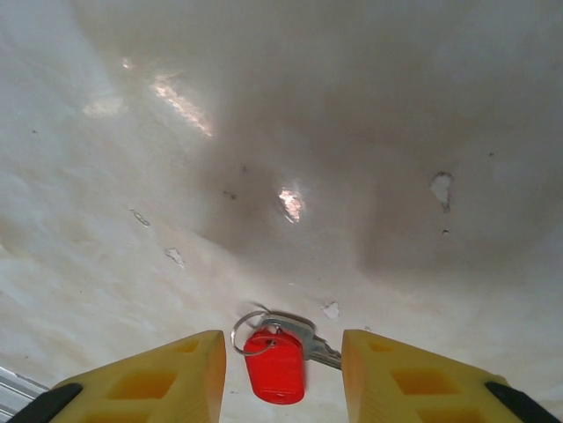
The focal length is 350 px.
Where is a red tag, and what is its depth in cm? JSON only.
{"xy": [276, 370], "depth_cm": 13.2}
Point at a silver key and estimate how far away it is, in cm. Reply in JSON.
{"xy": [318, 352], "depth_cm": 12.9}
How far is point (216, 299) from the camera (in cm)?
12.0
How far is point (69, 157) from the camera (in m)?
0.094
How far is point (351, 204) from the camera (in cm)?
9.4
